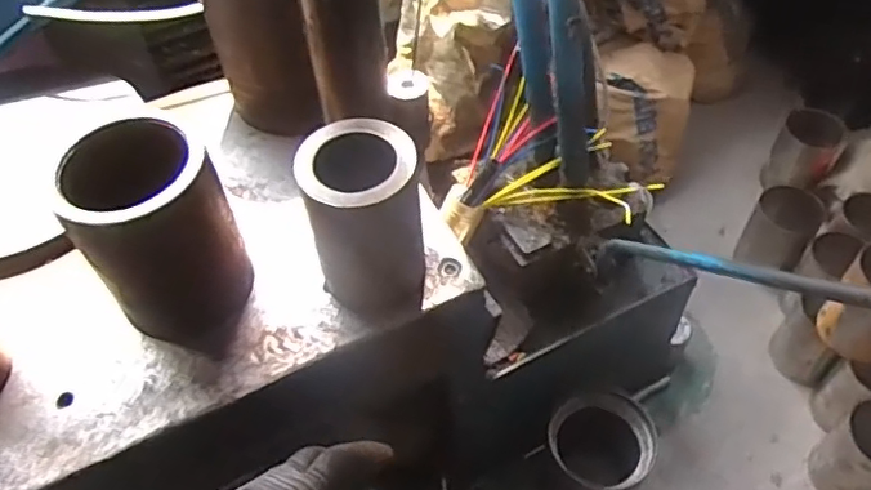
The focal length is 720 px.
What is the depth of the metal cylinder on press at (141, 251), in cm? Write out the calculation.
Edge pixels: (74, 142), (227, 350)
True size ≈ 19.4 cm
Size in pixels = √((227 - 74)² + (350 - 142)²) = 258 px
Distance from the camera = focal length × true size / size in pixels = 720 × 19.4 / 258 = 54.1 cm
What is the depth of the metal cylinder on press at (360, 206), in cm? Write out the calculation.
Edge pixels: (352, 118), (368, 317)
True size ≈ 15.6 cm
Size in pixels = √((368 - 352)² + (317 - 118)²) = 200 px
Distance from the camera = focal length × true size / size in pixels = 720 × 15.6 / 200 = 56.2 cm
